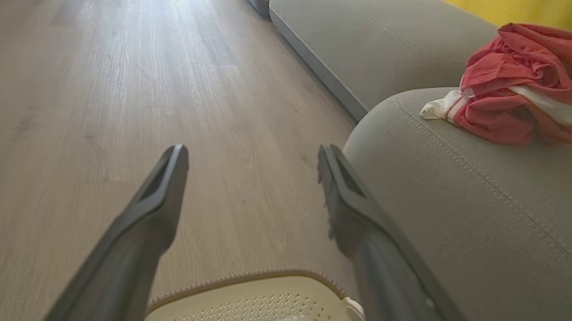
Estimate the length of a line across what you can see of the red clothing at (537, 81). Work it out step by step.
Physical size ≈ 17.1 cm
Edge pixels: (525, 145), (549, 27)
Size in pixels = √((549 - 525)² + (145 - 27)²) = 120 px
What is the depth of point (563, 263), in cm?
33.7
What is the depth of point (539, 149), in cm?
44.4
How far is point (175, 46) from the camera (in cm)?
140.0
